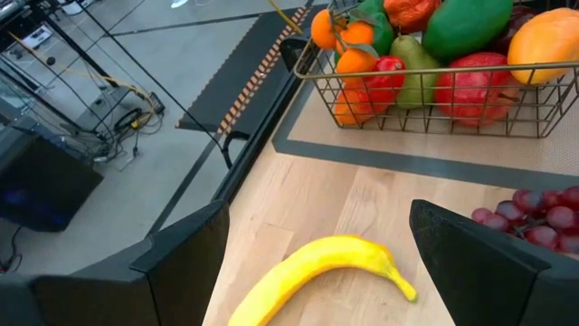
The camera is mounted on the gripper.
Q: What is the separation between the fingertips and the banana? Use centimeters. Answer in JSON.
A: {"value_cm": 19.6}
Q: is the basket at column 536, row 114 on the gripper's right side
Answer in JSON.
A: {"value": true}
